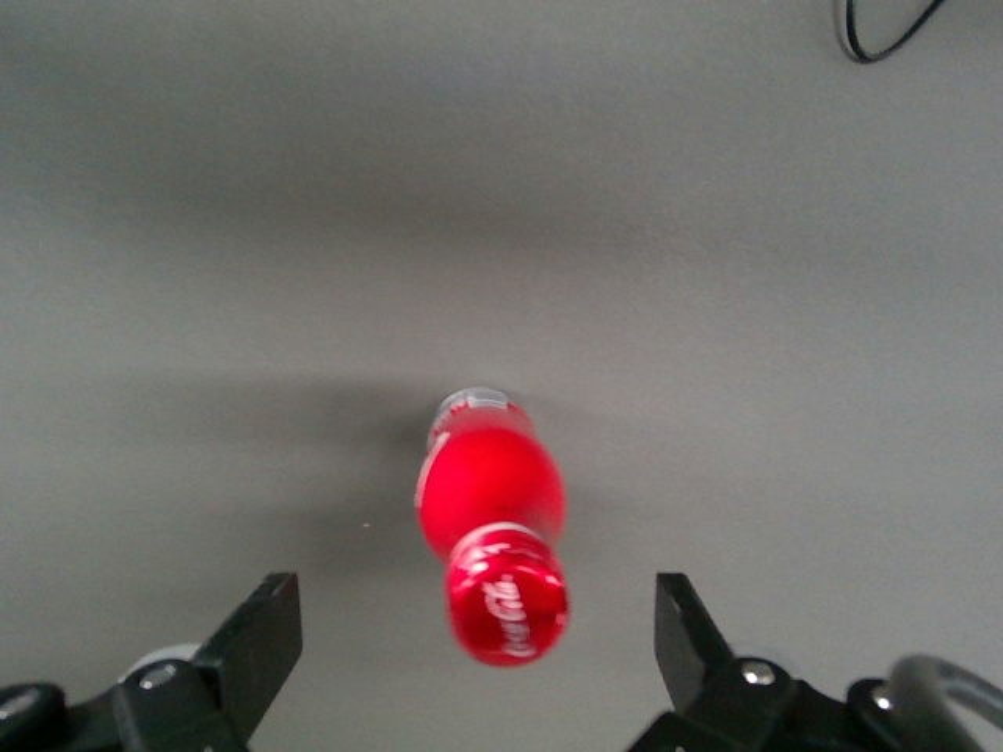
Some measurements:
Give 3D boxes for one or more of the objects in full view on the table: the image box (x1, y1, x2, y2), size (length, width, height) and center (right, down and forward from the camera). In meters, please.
- red coca-cola bottle: [415, 389, 569, 666]; [0.044, 0.039, 0.178]; [-0.007, 0.033, 0.221] m

